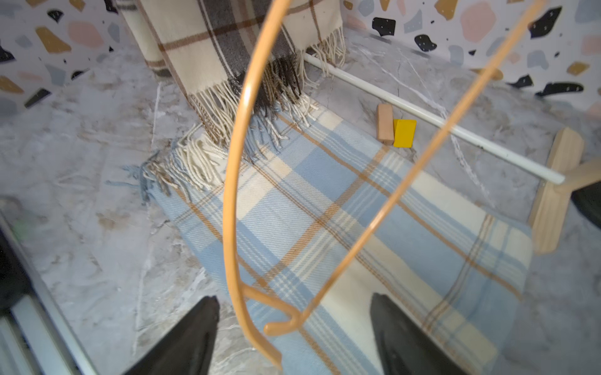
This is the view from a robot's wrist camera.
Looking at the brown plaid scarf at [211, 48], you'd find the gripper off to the right in this shot.
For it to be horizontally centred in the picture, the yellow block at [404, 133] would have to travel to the left.
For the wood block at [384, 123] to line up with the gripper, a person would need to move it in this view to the left.
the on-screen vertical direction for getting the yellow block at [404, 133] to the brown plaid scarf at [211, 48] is up
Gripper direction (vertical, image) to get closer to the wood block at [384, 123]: up.
